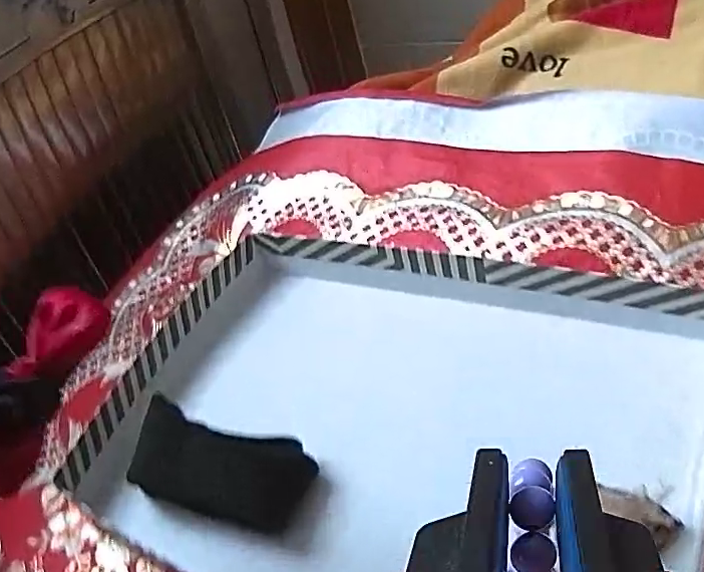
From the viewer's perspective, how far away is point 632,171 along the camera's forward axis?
0.354 metres

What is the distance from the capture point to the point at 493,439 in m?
0.294

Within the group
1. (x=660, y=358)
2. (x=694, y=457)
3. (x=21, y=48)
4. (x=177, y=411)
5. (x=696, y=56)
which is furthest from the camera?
(x=21, y=48)

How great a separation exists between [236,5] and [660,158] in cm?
57.0

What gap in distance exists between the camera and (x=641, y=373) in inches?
11.54

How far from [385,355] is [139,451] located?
15.3 cm

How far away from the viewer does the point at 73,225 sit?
603 millimetres

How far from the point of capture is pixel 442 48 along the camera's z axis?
2.579 ft

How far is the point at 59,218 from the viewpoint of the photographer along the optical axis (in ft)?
1.929

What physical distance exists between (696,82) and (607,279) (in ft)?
0.561

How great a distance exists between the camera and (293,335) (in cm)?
40.0

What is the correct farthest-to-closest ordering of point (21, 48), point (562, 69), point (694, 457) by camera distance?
point (21, 48), point (562, 69), point (694, 457)

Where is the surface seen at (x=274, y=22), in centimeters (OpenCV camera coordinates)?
(-11.6, -33.6, 75.1)

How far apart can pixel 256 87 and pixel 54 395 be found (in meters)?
0.617

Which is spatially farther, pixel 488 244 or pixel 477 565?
pixel 488 244

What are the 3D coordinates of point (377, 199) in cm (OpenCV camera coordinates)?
(1.7, -6.2, 44.5)

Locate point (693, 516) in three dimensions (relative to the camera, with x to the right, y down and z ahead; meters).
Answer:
(0.144, 0.101, 0.225)

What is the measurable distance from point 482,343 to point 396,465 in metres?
0.089

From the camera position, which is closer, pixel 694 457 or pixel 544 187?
pixel 694 457

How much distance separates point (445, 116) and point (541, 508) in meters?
0.393

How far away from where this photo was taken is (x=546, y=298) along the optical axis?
339 mm

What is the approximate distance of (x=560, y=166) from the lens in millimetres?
386

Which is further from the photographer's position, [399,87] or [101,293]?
[101,293]
